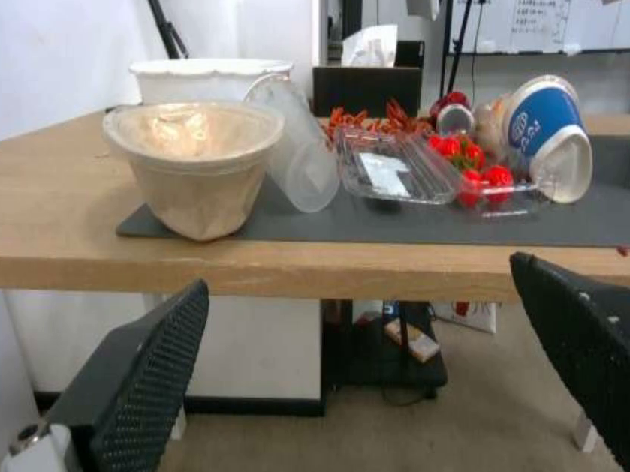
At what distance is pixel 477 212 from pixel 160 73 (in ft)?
1.199

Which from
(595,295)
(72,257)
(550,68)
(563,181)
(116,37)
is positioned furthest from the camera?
(550,68)

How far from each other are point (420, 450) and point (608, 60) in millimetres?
2916

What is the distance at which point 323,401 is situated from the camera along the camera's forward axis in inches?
45.06

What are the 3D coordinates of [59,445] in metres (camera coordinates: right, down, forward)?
(-0.044, 0.027, 0.063)

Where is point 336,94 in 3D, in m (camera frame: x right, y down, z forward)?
(0.044, -0.217, 0.756)

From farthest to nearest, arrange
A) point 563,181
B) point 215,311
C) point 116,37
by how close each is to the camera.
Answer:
point 215,311
point 116,37
point 563,181

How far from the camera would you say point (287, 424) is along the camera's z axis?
111.8cm

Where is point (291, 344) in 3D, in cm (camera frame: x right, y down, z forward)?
(-6.7, 24.1, 107.3)

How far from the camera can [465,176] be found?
0.324 meters

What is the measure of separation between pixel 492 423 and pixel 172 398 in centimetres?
124.3

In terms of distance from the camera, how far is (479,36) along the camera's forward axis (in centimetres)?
240.7

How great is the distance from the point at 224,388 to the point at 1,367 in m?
0.603

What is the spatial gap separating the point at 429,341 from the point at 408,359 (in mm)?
97

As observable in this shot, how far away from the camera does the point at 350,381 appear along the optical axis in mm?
1158

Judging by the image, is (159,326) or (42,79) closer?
(159,326)

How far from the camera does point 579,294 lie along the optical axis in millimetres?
84

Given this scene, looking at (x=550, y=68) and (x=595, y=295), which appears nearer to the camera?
(x=595, y=295)

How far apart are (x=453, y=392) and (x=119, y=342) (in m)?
1.294

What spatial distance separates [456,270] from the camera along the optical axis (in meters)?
0.262

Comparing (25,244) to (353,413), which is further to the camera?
(353,413)

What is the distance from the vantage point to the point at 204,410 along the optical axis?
114.7cm

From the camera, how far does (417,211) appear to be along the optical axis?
346 millimetres
